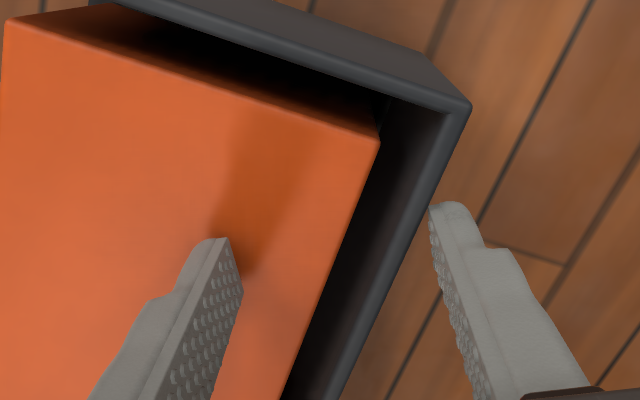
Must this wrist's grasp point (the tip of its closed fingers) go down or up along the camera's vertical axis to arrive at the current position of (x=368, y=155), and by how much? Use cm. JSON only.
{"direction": "up", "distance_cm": 2.7}

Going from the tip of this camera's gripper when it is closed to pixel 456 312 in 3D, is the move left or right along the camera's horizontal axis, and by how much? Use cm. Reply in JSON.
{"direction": "right", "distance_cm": 2.5}

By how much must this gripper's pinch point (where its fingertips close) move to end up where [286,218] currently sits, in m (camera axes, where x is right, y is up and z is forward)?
(-0.013, 0.009, 0.001)

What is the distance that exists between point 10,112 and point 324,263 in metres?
0.099

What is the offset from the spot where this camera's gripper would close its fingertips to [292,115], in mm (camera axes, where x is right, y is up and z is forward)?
(-11, 38, -12)

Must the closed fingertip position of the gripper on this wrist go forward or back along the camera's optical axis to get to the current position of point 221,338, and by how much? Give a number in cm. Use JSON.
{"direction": "back", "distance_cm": 2.2}

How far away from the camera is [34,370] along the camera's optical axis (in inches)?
7.10

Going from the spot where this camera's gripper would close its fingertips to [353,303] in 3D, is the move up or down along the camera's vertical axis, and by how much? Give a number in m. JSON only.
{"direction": "down", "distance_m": 0.018}

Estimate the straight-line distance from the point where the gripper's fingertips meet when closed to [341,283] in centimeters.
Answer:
4.6

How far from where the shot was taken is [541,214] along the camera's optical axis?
23.2 cm

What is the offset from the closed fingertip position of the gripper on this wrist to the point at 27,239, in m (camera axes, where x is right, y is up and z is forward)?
(-0.093, 0.003, 0.007)

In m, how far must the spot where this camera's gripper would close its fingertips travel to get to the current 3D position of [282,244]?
0.016

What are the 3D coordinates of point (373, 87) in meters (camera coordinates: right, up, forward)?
(0.013, 0.028, 0.127)

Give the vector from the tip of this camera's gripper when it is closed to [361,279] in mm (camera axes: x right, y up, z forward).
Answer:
(10, -11, 13)

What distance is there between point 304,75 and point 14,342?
136 millimetres

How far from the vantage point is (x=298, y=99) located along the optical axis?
0.153 meters

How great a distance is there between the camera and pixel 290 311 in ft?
0.547

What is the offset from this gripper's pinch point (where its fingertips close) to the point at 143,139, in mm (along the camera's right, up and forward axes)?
(-53, 32, -8)

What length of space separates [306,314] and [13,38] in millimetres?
114

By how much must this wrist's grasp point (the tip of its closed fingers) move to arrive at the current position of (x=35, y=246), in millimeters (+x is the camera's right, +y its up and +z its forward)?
(-91, 0, 8)
